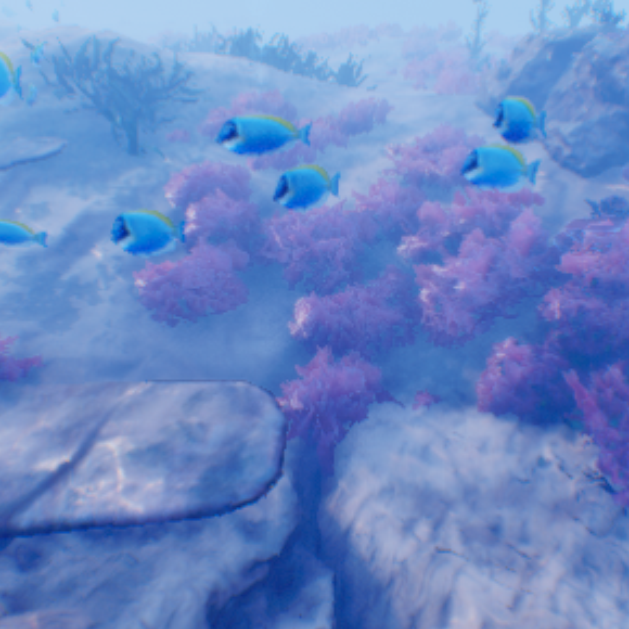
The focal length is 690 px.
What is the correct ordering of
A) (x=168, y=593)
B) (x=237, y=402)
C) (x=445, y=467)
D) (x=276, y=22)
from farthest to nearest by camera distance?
1. (x=276, y=22)
2. (x=445, y=467)
3. (x=237, y=402)
4. (x=168, y=593)

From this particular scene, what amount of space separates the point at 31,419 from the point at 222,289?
3.27m

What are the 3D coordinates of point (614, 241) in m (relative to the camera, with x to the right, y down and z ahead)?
(4.08, -1.00, 9.23)

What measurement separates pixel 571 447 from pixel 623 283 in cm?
238

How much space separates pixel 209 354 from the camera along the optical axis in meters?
9.51

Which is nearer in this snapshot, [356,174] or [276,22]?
[356,174]

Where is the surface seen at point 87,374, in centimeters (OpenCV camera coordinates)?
(-284, 73, 888)

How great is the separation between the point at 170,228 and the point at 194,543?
3213mm

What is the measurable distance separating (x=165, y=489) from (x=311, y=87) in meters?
12.7

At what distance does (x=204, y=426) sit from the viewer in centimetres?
666

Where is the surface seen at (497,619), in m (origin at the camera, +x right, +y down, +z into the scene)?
(1.76, 2.89, 6.69)

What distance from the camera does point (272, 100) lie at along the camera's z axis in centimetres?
1499

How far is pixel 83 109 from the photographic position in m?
13.1

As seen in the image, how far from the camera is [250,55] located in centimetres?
1721

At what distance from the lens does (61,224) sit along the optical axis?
420 inches

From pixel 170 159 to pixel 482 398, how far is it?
22.8ft

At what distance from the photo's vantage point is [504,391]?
28.8ft

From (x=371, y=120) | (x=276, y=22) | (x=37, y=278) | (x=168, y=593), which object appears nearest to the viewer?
(x=168, y=593)

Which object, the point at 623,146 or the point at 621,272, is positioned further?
the point at 623,146

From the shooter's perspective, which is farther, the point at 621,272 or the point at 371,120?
the point at 371,120

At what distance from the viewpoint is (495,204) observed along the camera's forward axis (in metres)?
10.6

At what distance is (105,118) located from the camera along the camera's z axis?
1329cm

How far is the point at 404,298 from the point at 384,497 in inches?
130
